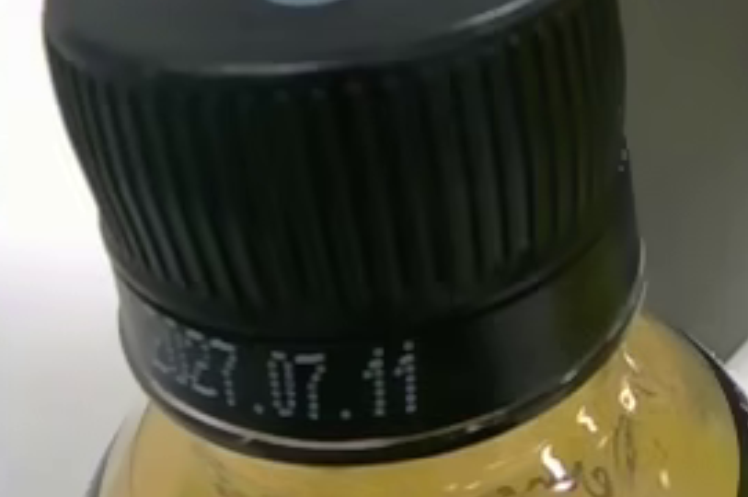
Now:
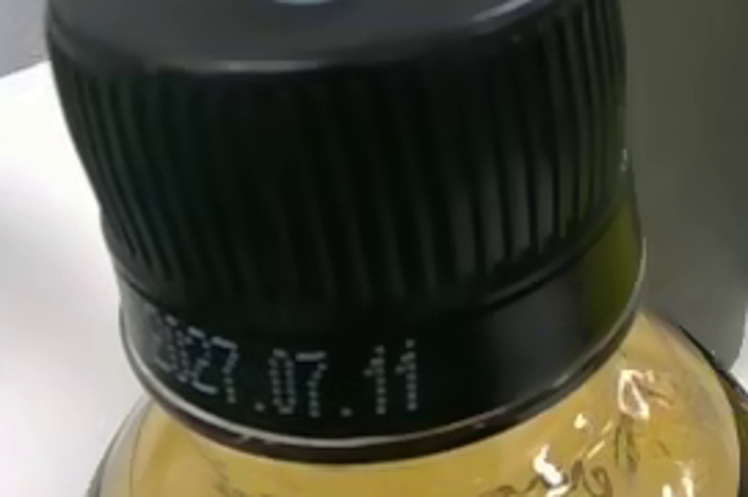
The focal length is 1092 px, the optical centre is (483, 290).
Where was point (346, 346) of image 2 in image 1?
on the gripper
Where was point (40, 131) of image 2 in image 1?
out of view
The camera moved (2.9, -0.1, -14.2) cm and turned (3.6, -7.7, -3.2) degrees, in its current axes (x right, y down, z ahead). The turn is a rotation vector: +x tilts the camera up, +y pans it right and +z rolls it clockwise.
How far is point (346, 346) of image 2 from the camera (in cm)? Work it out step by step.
In image 1: it moves with the camera, so can't triangulate
Estimated depth ≈ 6.8 cm
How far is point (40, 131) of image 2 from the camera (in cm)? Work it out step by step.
In image 1: out of view, so can't triangulate
Estimated depth ≈ 76.2 cm
